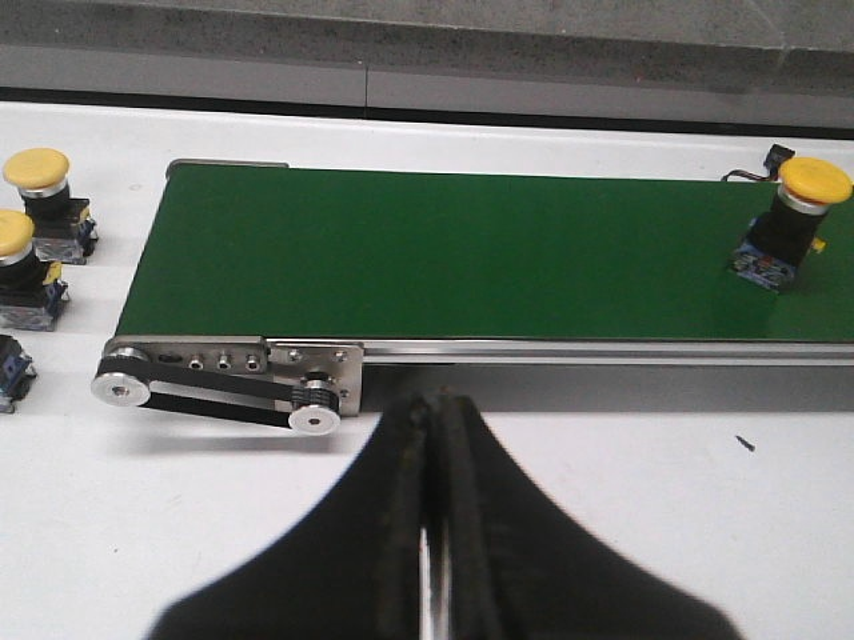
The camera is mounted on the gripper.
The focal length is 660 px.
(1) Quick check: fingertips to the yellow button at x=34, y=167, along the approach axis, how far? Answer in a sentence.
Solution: Along where the gripper points, the separation between its tips and the yellow button at x=34, y=167 is 32.3 cm.
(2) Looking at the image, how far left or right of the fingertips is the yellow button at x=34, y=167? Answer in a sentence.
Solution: The left/right gap between the gripper fingers and the yellow button at x=34, y=167 measures 24.2 cm left.
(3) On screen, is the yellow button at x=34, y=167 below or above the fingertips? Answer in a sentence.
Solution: The yellow button at x=34, y=167 appears above the fingertips in the picture.
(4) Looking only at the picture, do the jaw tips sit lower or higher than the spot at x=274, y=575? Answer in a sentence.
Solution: The jaw tips are higher in the picture.
